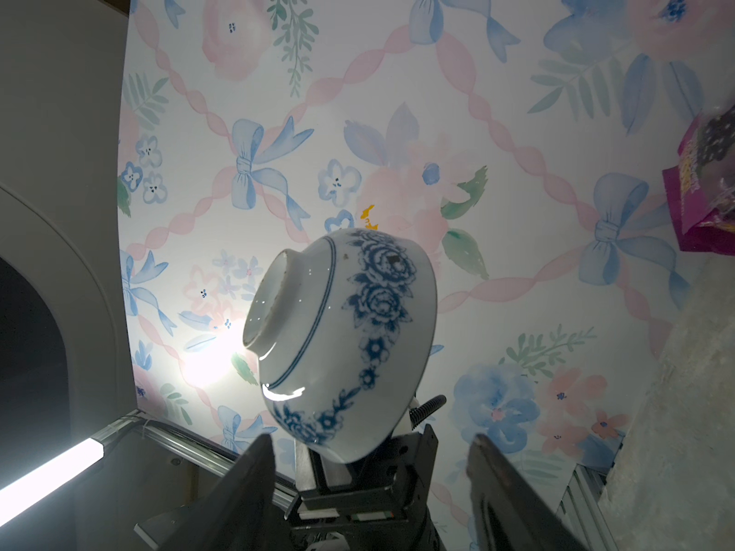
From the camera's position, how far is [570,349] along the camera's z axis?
453 millimetres

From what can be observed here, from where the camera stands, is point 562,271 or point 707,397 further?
point 562,271

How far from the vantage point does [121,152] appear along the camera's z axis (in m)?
0.609

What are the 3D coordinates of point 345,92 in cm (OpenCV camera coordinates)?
(-3.5, -26.7, 48.4)

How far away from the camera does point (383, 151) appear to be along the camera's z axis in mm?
482

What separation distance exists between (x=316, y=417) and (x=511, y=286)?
42.0 cm

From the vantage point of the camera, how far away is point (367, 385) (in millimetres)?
114

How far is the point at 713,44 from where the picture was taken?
36.0 cm

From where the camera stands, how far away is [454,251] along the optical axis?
478mm

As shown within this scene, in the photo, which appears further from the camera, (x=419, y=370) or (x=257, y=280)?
(x=257, y=280)

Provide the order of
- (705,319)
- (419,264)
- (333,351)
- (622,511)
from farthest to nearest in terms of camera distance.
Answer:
(622,511)
(705,319)
(419,264)
(333,351)

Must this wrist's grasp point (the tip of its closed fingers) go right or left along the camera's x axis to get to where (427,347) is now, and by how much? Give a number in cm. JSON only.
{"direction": "right", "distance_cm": 2.0}

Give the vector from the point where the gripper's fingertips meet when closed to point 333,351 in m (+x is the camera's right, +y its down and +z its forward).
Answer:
(-0.015, -0.025, 0.019)

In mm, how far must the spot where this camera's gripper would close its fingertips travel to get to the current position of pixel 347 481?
102

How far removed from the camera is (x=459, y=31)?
0.434m

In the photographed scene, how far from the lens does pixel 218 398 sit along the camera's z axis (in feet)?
2.186

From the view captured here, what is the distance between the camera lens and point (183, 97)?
0.558m

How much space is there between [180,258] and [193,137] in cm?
21.3

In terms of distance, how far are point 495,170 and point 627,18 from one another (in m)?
0.221

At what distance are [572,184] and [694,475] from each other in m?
0.326

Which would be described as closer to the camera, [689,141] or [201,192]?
[689,141]

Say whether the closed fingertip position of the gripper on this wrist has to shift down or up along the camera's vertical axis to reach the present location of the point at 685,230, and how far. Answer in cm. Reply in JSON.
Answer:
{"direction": "up", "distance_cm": 9.1}

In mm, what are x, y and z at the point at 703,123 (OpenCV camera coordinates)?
(323, -136, 290)

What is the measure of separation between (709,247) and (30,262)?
1600 mm

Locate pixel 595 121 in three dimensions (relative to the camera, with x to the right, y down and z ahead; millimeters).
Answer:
(304, -191, 405)

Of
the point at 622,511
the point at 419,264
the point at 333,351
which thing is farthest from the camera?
the point at 622,511

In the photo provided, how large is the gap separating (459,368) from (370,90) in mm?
435
